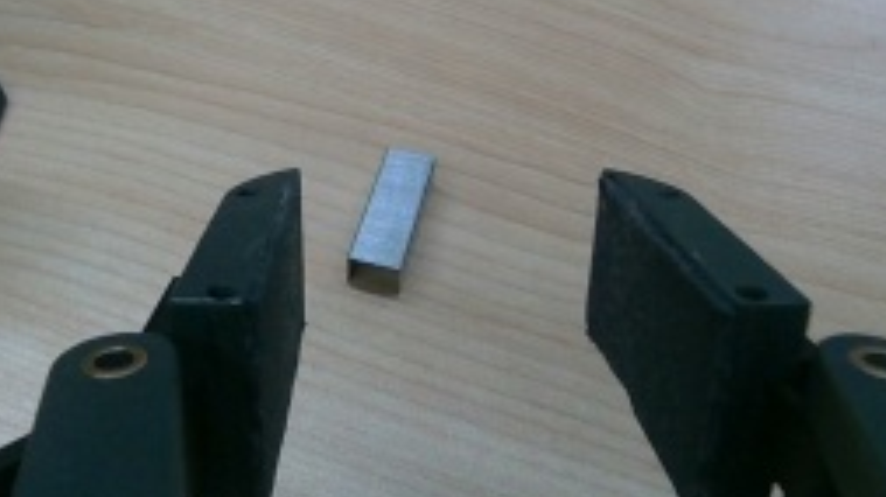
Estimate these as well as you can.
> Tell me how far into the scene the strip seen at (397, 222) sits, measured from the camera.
roughly 18 cm
